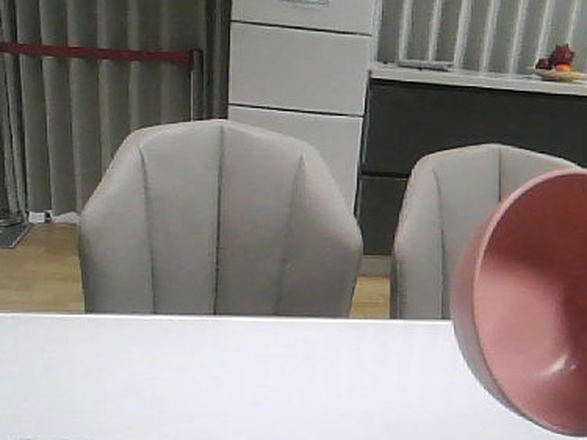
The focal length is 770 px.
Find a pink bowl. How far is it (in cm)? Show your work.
Location: (561, 345)
Opposite edges: (561, 171), (561, 432)
Size in pixels = 432 - 171 = 261 px
Real size: about 13.2 cm
Distance = focal length * real size / size in pixels = 770 * 13.2 / 261 = 38.9 cm
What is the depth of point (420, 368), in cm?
86.5
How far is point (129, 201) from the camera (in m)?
1.334
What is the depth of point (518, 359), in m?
0.420
